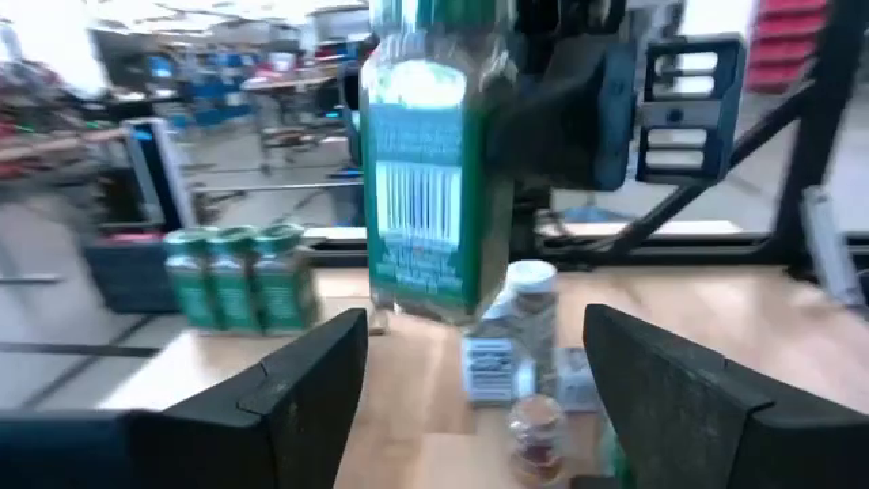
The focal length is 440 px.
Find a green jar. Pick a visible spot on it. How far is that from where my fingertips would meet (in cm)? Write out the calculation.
Where the fingertips would meet: pixel (478, 326), depth ≈ 11.0 cm
Green jar: pixel (185, 242), depth ≈ 41.6 cm
Forward = object depth − fingertip depth = 41.6 − 11.0 = 30.6 cm
Right of the fingertips ≈ -25.0 cm
Down from the fingertips ≈ -2.5 cm
Distance = √(forward² + right² + down²) = √(30.6² + (-25.0)² + (-2.5)²) = 39.6 cm
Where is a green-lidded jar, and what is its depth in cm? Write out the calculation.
Position in the image: (281, 266)
Edges: (274, 225), (293, 331)
Size in pixels = √((293 − 274)² + (331 − 225)²) = 108 px
Real size ≈ 10.5 cm
Depth = focal length × real size / size in pixels = 440 × 10.5 / 108 = 42.8 cm
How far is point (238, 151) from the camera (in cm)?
439.7
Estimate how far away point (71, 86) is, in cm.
346.7
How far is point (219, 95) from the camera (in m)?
4.25
